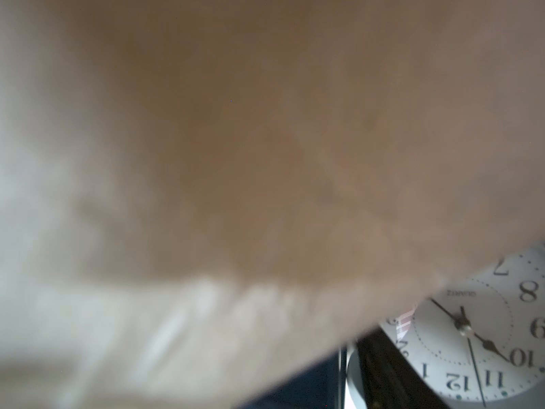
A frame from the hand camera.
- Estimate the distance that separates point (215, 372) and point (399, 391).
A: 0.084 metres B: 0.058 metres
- B
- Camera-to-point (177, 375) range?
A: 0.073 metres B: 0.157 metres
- A
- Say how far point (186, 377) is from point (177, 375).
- 0.007 metres
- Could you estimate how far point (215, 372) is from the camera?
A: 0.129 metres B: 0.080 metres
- B
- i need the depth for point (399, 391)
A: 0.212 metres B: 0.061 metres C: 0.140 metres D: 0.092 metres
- B
